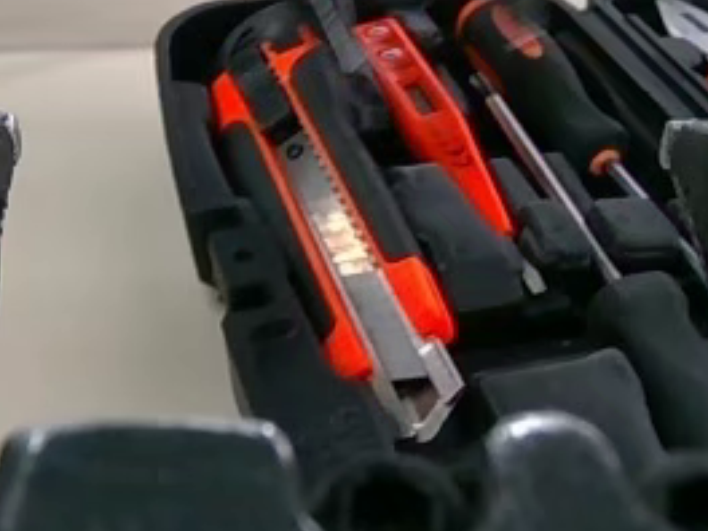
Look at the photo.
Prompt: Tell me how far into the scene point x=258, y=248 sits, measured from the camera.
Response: 24.5 centimeters

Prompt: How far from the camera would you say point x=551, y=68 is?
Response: 31.3 centimeters

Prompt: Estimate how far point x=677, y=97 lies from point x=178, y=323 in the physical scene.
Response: 16.0 centimeters

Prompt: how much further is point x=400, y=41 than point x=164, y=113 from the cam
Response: 5.3 centimeters

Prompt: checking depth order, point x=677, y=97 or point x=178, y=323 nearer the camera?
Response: Point x=178, y=323

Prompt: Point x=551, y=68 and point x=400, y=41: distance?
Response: 4.7 centimeters

